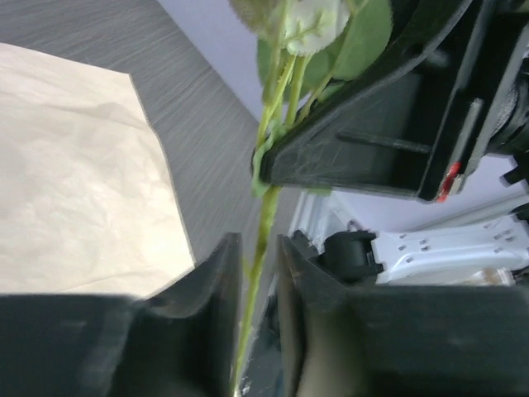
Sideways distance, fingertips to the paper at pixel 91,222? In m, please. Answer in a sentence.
The left-right offset of the paper at pixel 91,222 with respect to the end effector is 0.173 metres to the left.
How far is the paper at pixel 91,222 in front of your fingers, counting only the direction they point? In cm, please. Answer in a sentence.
In the gripper's forward direction, the gap from the tips to the paper at pixel 91,222 measures 11.2 centimetres.
